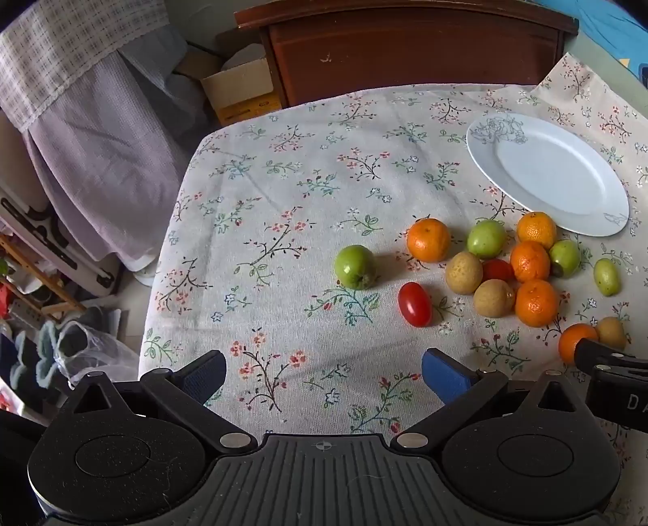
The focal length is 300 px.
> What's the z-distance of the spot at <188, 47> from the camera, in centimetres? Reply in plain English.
The range from the camera to the spot at <188, 47> is 45.5 centimetres.
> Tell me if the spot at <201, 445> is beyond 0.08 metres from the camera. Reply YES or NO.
NO
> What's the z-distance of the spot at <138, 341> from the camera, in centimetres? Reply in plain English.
From the viewpoint of this photo, the spot at <138, 341> is 61.0 centimetres away.
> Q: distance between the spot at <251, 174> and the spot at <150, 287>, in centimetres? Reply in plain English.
The distance from the spot at <251, 174> to the spot at <150, 287> is 55.1 centimetres.
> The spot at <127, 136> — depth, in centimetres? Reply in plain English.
In this image, the depth of the spot at <127, 136> is roughly 38.9 centimetres.
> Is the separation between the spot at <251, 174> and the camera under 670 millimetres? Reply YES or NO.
YES
